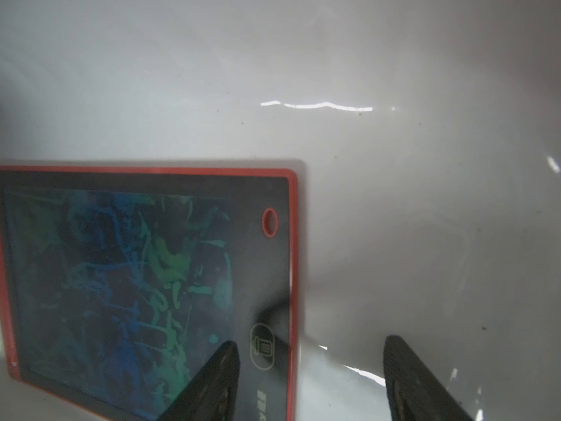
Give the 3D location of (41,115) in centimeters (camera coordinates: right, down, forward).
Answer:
(-13.2, -4.9, 13.7)

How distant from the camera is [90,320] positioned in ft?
0.49

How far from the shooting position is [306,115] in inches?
3.56

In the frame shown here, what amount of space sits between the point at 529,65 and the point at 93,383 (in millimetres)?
260

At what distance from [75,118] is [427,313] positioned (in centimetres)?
19.0

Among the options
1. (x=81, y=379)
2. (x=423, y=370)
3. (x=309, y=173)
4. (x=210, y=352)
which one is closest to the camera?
(x=423, y=370)

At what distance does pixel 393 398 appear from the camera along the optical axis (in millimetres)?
78

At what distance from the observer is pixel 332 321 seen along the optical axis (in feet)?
0.34

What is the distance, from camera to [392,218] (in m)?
0.09

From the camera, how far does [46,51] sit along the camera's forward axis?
126 millimetres

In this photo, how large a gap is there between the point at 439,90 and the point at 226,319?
0.13 meters

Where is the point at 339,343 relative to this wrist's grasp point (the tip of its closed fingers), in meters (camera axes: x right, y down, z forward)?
(0.023, 0.004, 0.011)

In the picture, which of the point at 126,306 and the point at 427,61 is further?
the point at 126,306

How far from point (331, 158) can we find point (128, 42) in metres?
0.10

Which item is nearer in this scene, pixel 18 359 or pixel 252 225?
pixel 252 225

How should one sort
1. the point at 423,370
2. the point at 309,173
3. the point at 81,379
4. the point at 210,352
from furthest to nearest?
the point at 81,379 → the point at 210,352 → the point at 309,173 → the point at 423,370

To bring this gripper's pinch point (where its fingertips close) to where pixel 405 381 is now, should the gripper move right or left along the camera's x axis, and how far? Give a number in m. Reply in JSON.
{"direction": "right", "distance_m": 0.034}

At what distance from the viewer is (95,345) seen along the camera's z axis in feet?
0.49

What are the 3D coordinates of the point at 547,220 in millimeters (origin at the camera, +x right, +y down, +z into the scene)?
(88, 3, 74)

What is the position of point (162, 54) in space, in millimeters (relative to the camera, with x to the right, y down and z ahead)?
(-50, -62, 105)

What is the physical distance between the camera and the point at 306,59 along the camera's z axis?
87 mm

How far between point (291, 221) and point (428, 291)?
59 millimetres

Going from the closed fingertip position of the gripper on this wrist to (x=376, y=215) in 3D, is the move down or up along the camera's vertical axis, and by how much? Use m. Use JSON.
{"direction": "up", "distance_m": 0.051}

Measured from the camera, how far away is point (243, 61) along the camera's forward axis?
94 millimetres

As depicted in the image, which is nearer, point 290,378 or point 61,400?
point 290,378

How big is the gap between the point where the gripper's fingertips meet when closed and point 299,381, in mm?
33
